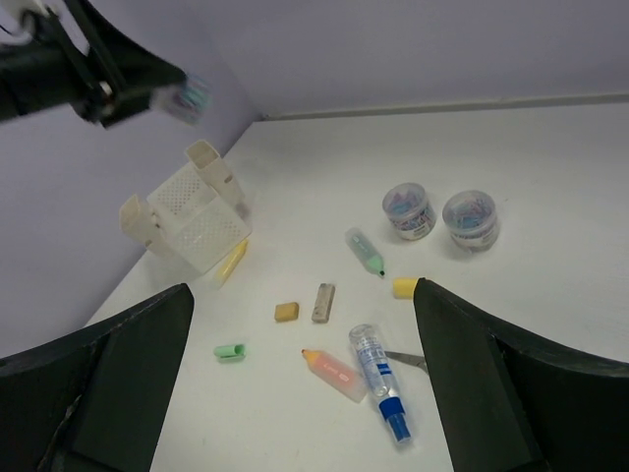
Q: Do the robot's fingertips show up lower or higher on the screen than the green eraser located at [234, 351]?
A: In the photo, the robot's fingertips appear higher than the green eraser located at [234, 351].
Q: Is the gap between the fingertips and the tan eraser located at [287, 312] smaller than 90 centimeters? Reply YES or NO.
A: YES.
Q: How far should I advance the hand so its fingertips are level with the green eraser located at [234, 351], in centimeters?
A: 14.3 centimeters from the fingertips.
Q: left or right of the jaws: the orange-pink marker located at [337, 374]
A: That's right.
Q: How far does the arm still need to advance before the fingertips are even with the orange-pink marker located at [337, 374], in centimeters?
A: 8.7 centimeters more.
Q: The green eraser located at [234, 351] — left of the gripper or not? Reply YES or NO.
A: YES.
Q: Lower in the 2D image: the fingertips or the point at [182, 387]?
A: The point at [182, 387] is lower in the 2D image.
